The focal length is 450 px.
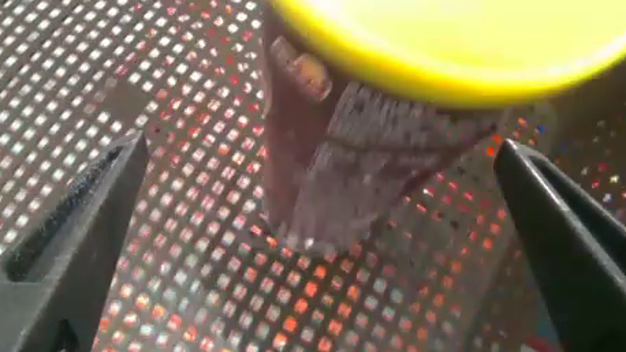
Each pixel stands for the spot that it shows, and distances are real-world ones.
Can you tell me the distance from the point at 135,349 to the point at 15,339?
0.20 m

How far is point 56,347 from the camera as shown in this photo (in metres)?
0.07

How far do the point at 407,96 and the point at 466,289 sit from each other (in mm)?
202

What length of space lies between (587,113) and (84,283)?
0.963ft

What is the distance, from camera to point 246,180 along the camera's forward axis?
276mm

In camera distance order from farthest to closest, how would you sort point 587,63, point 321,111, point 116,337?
point 116,337 → point 321,111 → point 587,63

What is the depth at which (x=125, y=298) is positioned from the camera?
25.2cm

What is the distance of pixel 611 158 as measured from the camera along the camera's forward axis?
0.25 m

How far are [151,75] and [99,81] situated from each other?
0.111 ft

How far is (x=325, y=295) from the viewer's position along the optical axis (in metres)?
0.26

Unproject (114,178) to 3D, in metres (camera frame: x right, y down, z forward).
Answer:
(-0.046, 0.000, 0.103)

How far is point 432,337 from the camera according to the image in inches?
10.10

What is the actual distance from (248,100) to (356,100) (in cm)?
19.7

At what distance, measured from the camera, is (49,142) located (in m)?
0.27

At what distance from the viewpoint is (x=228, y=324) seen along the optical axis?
9.97 inches

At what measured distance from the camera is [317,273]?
0.863 ft

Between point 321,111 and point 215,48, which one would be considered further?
point 215,48

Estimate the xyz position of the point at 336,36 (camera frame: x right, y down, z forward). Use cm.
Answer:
(0.5, -2.7, 8.7)

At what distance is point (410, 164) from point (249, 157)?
169 millimetres

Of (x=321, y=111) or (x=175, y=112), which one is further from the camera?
(x=175, y=112)

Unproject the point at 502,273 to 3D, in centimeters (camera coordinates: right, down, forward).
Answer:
(10.8, 5.6, 26.5)

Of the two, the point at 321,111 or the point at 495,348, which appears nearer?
the point at 321,111

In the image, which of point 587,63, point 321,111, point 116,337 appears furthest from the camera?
point 116,337
